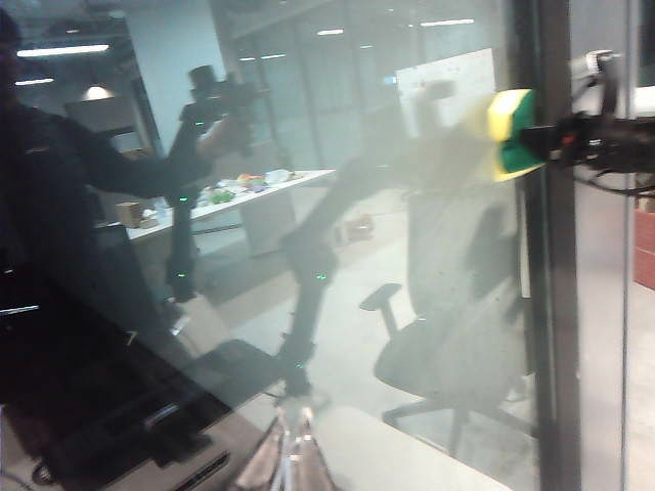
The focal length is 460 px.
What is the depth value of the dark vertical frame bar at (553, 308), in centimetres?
77.4 centimetres.
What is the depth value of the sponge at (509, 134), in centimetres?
62.0 centimetres.
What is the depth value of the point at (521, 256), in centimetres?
76.9 centimetres.
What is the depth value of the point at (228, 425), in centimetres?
110.4 centimetres.
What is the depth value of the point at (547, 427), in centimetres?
87.0 centimetres.
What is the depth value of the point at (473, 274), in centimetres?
78.7 centimetres.
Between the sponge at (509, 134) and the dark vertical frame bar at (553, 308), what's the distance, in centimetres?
32.2 centimetres.
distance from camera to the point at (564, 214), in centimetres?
70.5 centimetres.
